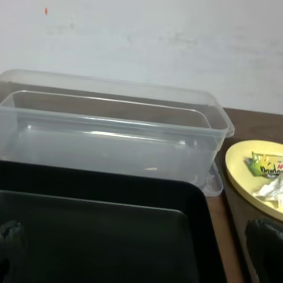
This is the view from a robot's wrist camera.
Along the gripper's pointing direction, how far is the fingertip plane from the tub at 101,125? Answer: around 7.7 inches
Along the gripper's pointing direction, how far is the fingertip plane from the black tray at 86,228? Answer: around 5.6 inches
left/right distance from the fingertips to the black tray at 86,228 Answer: 2.1 inches to the left
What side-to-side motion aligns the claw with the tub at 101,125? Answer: 1.5 inches to the left
